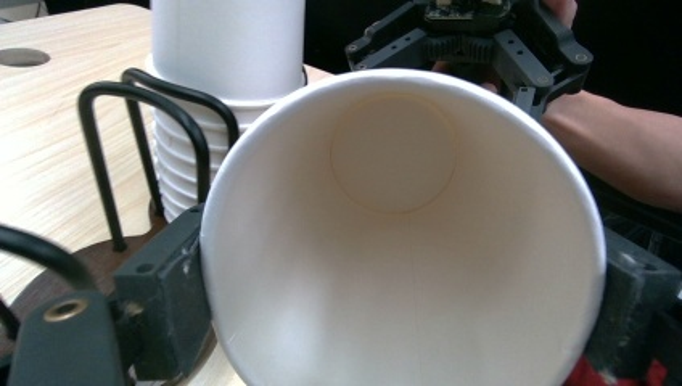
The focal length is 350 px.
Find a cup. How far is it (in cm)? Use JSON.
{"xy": [402, 242], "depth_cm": 13.2}
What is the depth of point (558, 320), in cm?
7.3
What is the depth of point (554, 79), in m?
0.175
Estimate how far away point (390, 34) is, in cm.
22.2
